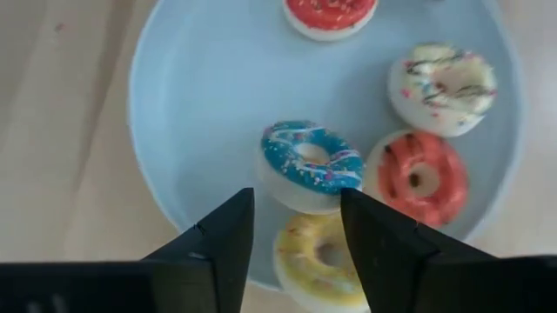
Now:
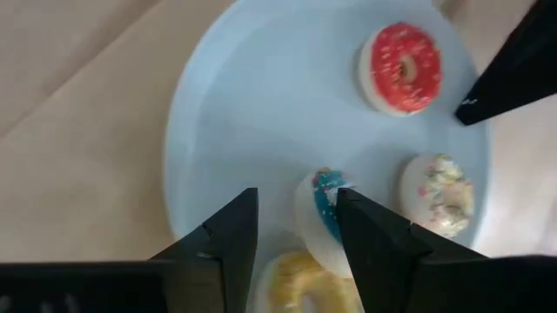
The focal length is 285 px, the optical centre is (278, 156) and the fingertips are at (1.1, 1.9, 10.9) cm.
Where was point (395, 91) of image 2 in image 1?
[323, 14]
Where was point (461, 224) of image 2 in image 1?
[480, 104]
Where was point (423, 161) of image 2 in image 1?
[398, 62]
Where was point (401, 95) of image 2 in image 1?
[332, 14]
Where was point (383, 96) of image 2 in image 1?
[315, 26]
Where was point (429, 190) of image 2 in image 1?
[414, 86]
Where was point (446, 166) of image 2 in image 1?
[429, 52]
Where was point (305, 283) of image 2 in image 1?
[313, 233]
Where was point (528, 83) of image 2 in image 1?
out of view
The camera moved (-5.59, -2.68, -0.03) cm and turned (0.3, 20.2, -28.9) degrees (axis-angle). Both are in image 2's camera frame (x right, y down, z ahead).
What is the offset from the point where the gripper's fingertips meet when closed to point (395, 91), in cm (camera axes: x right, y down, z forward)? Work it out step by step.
Match in image 1: (323, 14)
Lens distortion: small
Corrected for the turn = (323, 14) rotated by (-0.3, -20.2, 28.9) degrees = (287, 34)
Parallax in x = 287 − 395 = -108 px
Pixels from centre = 287 − 278 = 9 px
Depth = (focal length × move right − pixels from centre × move ahead) / parallax = (285 × (-5.59) − 9 × (-0.03)) / (-108) = (-1593.15 − (-0.27)) / (-108) = -1592.88 / (-108) = 14.7 cm
Right of the camera = (x − centre x) × depth / focal length = (395 − 278) × 14.7 / 285 = 6.0 cm
Down from the camera = (y − centre y) × depth / focal length = (91 − 156) × 14.7 / 285 = -3.4 cm
Offset = (right, down, depth) − fingertips = (6.0, -3.4, 14.7) − (1.1, 1.9, 10.9) = (4.9, -5.3, 3.8) cm
Between the fingers? no
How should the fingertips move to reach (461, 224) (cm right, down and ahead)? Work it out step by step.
Match in image 1: (480, 104)
Lens distortion: small
Corrected for the turn = (480, 104) rotated by (-0.3, -20.2, 28.9) degrees = (358, 179)
Parallax in x = 358 − 461 = -103 px
Pixels from centre = 358 − 278 = 80 px
Depth = (focal length × move right − pixels from centre × move ahead) / parallax = (285 × (-5.59) − 80 × (-0.03)) / (-103) = (-1593.15 − (-2.4)) / (-103) = -1590.75 / (-103) = 15.4 cm
Right of the camera ≈ 10.0 cm
Down from the camera ≈ 3.8 cm
Offset = (right, down, depth) − fingertips = (10.0, 3.8, 15.4) − (1.1, 1.9, 10.9) = (8.9, 1.9, 4.5) cm
Between the fingers? no
